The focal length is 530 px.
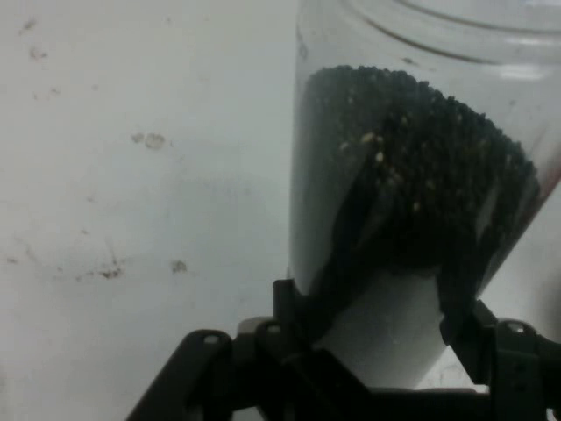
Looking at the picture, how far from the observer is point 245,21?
1.360 ft

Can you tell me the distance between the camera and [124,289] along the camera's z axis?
0.911 feet

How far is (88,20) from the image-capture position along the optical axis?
1.344 ft

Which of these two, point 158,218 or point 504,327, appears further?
point 158,218

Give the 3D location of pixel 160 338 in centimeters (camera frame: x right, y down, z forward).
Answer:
(-5.9, 6.4, 26.3)

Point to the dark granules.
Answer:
(412, 166)

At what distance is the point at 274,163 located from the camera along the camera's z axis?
1.086 ft

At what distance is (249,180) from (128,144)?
8.2cm

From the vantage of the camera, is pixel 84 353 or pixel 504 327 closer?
pixel 504 327

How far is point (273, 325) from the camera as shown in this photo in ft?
0.464

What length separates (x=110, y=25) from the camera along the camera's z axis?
407 mm

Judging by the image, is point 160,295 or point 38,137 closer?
point 160,295

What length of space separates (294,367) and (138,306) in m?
0.179

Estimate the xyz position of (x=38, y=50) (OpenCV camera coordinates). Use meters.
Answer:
(-0.176, -0.116, 0.388)

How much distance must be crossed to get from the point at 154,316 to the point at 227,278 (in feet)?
0.136

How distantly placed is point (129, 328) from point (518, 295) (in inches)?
7.93

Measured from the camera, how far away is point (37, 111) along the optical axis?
0.352m

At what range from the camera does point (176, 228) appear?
0.987 feet
